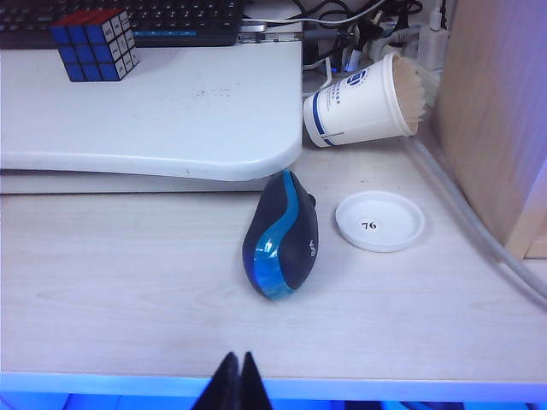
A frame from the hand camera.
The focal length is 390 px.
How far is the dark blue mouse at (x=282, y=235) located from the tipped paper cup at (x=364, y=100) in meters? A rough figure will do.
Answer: roughly 0.17 metres
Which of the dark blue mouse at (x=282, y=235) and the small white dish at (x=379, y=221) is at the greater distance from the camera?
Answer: the small white dish
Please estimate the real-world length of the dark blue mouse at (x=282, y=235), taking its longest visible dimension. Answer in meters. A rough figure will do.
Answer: roughly 0.08 metres
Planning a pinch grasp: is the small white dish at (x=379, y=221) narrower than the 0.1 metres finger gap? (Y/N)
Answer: Y
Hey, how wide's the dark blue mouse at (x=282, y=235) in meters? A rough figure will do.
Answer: roughly 0.05 metres
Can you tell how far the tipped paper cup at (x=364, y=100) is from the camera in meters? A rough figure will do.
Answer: roughly 0.35 metres
